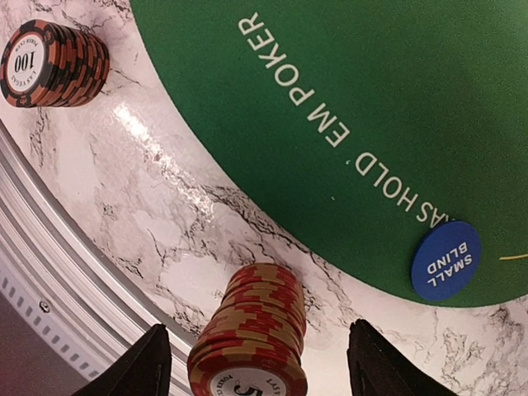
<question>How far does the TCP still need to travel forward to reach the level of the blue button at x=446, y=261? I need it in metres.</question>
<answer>0.038 m</answer>
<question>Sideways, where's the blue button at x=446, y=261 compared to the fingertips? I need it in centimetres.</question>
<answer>10.2 cm right</answer>
